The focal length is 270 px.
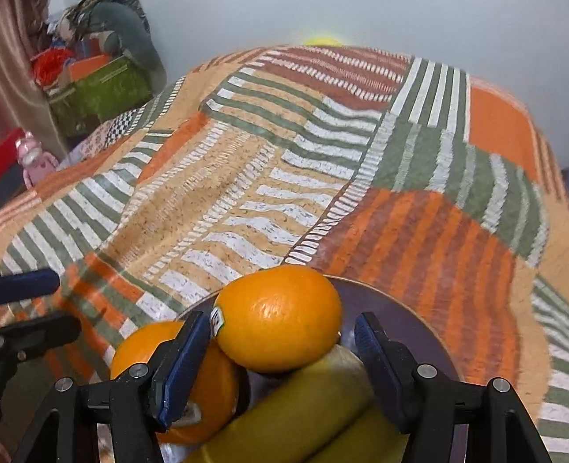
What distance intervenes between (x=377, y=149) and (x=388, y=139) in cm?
2.3

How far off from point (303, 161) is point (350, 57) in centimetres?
22.6

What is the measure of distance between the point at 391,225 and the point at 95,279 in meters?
0.24

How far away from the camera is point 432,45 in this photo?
0.74 meters

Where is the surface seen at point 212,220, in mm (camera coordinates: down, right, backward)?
(-10, -64, -235)

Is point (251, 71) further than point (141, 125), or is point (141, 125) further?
point (141, 125)

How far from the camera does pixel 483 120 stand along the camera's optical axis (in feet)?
0.90

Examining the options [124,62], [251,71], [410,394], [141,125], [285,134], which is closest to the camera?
[410,394]

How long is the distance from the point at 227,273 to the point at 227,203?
84mm

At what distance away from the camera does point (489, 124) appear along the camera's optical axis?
27.2 cm

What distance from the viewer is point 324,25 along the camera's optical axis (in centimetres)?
84.5

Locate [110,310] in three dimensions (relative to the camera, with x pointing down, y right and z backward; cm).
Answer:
(5.8, -13.3, -17.1)

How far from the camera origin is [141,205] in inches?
8.33

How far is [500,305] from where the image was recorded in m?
0.16

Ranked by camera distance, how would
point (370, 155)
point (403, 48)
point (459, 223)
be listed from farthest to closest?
point (403, 48), point (370, 155), point (459, 223)

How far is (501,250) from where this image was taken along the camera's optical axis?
0.619 ft

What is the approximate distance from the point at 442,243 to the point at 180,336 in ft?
0.65

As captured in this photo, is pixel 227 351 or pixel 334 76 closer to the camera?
pixel 227 351

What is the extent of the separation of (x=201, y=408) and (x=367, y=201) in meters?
0.19

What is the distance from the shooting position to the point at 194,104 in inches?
12.28

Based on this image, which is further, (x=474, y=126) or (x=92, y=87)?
(x=92, y=87)

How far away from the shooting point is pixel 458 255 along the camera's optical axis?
191mm

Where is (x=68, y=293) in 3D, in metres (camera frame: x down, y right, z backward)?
(0.048, -0.180, -0.171)
